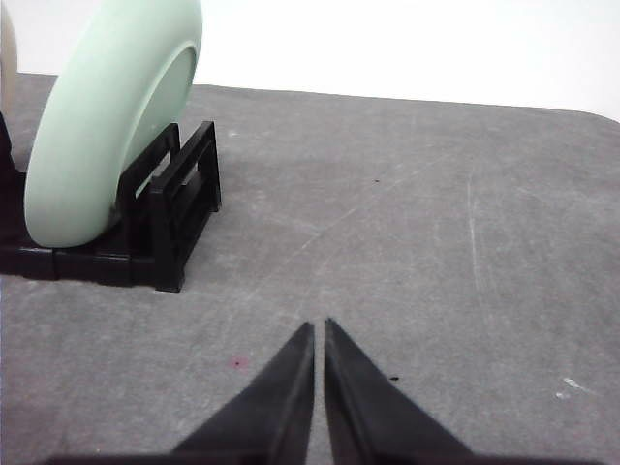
Say how much deeper the spot at (356, 265) sits than the spot at (573, 370). Measure in mm. Reply in plain English.
71 millimetres, approximately.

Estimate how far from the lens the spot at (263, 391) is. Measure in mm. Reply in plain English.
It's 85 millimetres away.

For the spot at (605, 410) and the spot at (48, 254), which is farther from the camera? Reply in plain English.
The spot at (48, 254), it's more distant.

Depth reading at the spot at (373, 47) in mm? Reply in plain English.
I'd estimate 645 millimetres.

How much distance lies between the spot at (605, 410) and the spot at (48, 254), point to point in mm? Reply in plain English.
Best guess: 345 millimetres.

